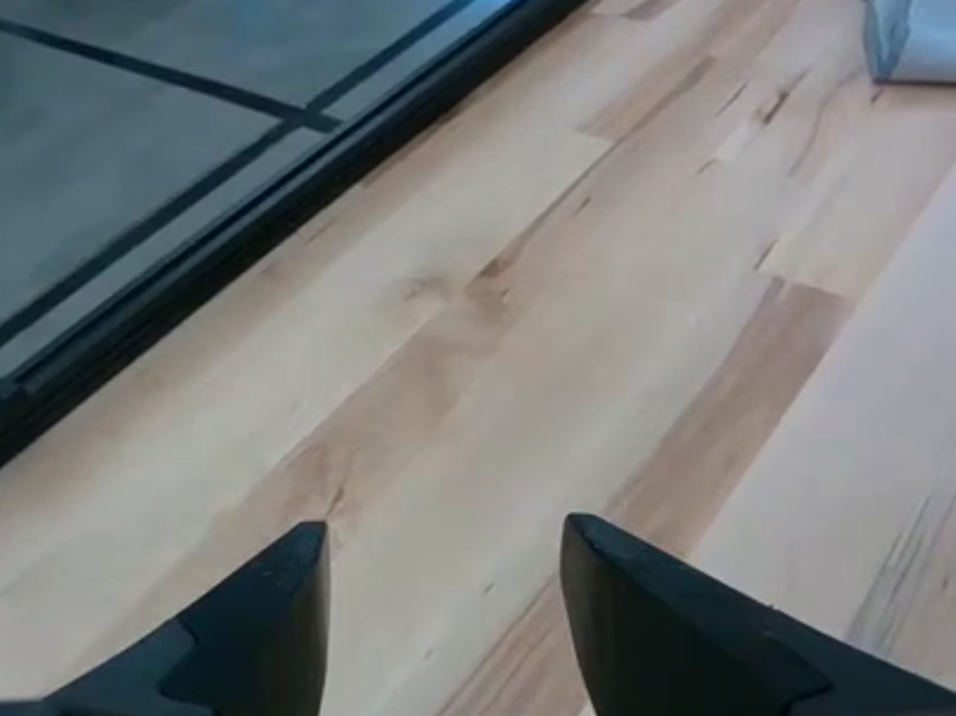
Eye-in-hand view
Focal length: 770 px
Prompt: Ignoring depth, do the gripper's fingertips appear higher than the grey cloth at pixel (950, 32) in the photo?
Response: no

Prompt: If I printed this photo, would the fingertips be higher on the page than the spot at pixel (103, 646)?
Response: yes

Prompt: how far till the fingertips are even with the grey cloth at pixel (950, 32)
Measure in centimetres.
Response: 30.1 centimetres

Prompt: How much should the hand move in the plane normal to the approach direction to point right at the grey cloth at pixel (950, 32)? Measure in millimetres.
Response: right: 260 millimetres / up: 104 millimetres

